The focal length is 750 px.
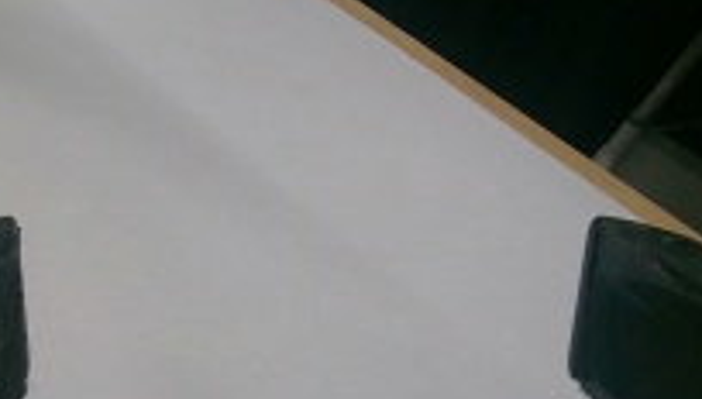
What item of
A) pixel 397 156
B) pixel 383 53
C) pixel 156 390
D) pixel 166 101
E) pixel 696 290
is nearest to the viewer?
pixel 696 290

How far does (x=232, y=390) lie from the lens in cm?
21.3

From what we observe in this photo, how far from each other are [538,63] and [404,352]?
5.743 ft

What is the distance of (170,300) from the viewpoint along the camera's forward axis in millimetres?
229

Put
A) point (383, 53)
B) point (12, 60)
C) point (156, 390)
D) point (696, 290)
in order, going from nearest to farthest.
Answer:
point (696, 290) < point (156, 390) < point (12, 60) < point (383, 53)

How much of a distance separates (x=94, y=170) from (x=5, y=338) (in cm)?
18.9

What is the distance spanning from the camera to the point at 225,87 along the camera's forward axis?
0.359m

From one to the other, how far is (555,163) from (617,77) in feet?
4.857

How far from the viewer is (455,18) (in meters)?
1.797

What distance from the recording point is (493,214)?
1.247 feet

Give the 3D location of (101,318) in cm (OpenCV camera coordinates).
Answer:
(-7.3, 3.5, 21.0)

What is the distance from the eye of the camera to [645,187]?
5.840 feet

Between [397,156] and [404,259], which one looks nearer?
[404,259]

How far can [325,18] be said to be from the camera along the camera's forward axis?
0.500 m

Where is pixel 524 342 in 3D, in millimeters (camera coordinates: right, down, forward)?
(66, 56, 304)

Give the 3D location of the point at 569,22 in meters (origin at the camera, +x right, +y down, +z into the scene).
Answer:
(0.508, -0.421, 1.889)

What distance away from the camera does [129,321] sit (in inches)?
8.43

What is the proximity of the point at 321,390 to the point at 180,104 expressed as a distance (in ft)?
0.509

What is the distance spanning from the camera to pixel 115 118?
0.294 meters

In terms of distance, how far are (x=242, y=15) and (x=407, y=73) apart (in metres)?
0.112

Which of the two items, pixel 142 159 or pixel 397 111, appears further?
pixel 397 111

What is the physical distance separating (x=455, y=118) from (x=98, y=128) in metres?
0.237

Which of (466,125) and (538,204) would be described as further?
(466,125)
